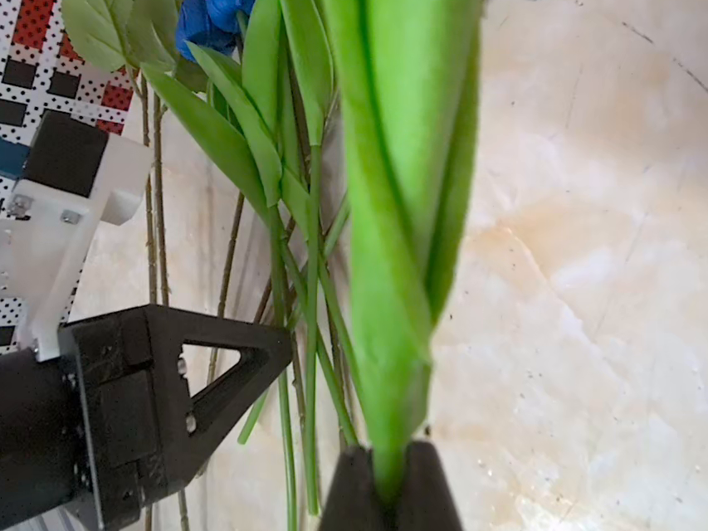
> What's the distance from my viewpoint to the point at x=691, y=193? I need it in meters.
Roughly 0.186 m.
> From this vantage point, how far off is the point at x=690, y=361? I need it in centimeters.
18.9 cm or so.
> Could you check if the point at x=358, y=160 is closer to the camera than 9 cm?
Yes
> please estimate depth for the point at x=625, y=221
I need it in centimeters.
The depth is 20.1 cm.
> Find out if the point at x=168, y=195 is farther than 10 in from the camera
Yes
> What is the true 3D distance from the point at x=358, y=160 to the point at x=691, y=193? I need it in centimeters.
~16.5 cm
